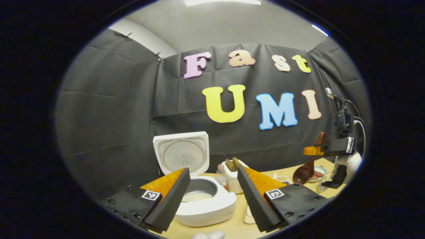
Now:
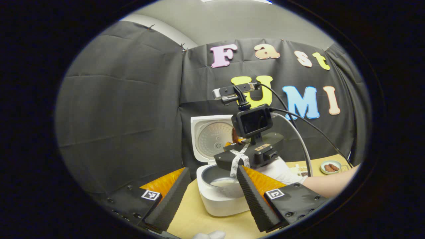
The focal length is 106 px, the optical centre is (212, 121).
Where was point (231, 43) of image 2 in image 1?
[206, 50]
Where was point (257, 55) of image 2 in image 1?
[231, 63]
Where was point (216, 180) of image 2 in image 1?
[188, 193]
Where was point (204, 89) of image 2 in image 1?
[176, 101]
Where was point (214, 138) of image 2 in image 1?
[179, 155]
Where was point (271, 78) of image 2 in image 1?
[243, 87]
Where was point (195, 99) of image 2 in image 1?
[166, 112]
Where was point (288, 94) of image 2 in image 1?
[262, 103]
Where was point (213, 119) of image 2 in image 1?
[176, 138]
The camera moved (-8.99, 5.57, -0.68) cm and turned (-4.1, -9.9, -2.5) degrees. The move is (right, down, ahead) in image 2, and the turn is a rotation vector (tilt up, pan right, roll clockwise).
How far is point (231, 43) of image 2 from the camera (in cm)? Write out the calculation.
In image 1: (206, 50)
Lens distortion: too large to triangulate
Depth by eye ≈ 84.8 cm
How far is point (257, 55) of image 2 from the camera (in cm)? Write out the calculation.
In image 1: (231, 63)
Lens distortion: too large to triangulate
Depth by eye ≈ 76.8 cm
